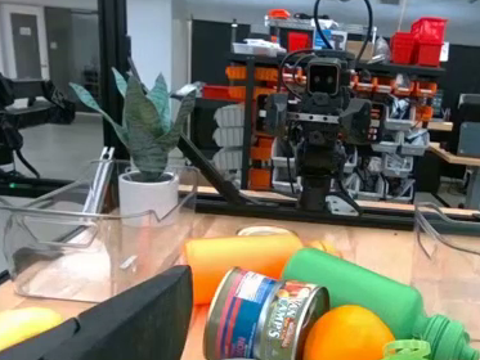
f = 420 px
If you read the photo like a line of English text, does the green bottle seen at column 358, row 287 come after or before the middle?
Answer: After.
If the orange bottle seen at column 259, row 253 tows the green bottle seen at column 358, row 287 behind it, which way is the pair heading in the image, left or right?
Answer: Left.
